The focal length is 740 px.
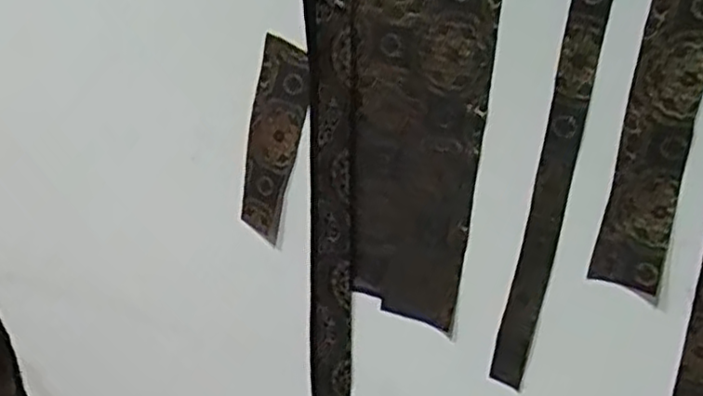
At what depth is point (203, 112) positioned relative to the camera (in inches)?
26.66

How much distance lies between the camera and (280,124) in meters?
0.63

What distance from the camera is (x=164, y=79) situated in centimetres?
70.6

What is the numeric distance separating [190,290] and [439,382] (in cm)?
26.3

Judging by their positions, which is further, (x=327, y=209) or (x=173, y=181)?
(x=173, y=181)

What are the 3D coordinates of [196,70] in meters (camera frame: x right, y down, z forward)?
(-0.142, -0.117, 0.676)

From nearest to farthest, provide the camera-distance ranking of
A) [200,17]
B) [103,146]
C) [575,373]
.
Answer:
1. [575,373]
2. [200,17]
3. [103,146]

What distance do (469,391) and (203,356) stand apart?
0.28 meters

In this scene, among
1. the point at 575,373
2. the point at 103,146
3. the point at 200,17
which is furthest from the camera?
the point at 103,146

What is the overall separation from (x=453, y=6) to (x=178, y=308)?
414 millimetres

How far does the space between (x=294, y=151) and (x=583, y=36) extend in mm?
249

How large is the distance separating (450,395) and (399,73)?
0.28 metres

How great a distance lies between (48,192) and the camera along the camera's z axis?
805 mm

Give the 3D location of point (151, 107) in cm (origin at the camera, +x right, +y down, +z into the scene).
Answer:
(-19.6, -8.9, 72.2)

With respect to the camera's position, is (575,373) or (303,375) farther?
(303,375)

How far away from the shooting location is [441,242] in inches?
23.57

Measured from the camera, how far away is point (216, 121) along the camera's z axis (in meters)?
0.67

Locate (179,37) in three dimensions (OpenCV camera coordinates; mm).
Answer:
(-160, -149, 686)

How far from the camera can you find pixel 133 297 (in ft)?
2.52

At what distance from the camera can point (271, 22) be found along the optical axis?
23.48 inches

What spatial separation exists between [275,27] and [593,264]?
31.3 cm

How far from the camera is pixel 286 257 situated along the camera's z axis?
65.6cm

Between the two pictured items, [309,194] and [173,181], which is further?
[173,181]
